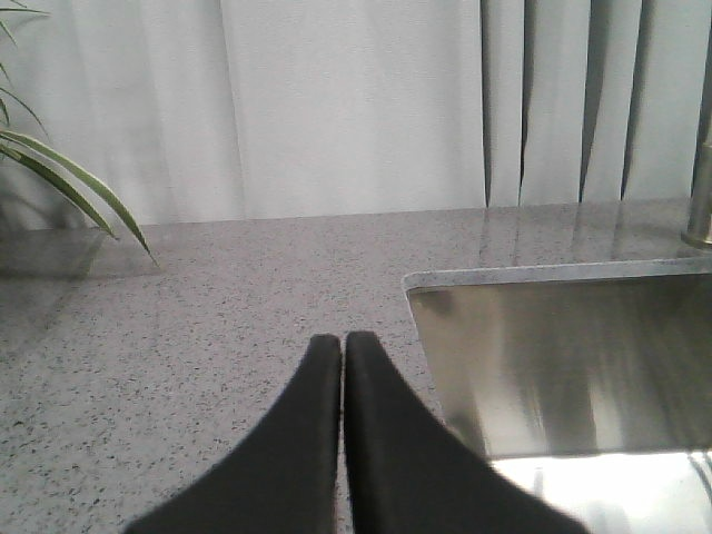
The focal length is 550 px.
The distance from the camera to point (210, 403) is 312 mm.
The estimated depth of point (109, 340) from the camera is 384 mm.
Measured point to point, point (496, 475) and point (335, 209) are 559 mm apart.
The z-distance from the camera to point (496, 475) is 70 mm.
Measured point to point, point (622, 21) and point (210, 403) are 546 mm apart.
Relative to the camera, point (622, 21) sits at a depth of 567 mm.
